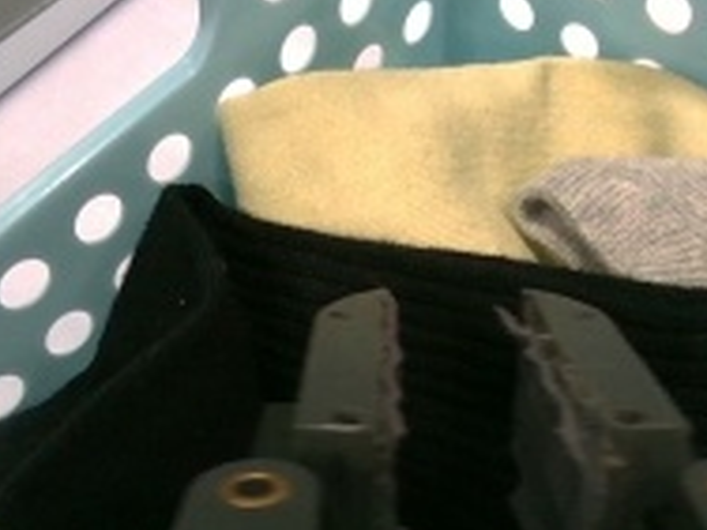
point (385, 253) z distance from camera (m): 0.098
estimated depth of the black sock at pixel (701, 358) (m): 0.082
point (419, 50) depth from viewpoint (m): 0.169
camera depth of point (675, 328) (m): 0.084
range to point (257, 148) (m): 0.133
point (656, 39) camera depth (m): 0.143
point (705, 69) observed depth (m): 0.140
point (592, 1) camera distance (m): 0.148
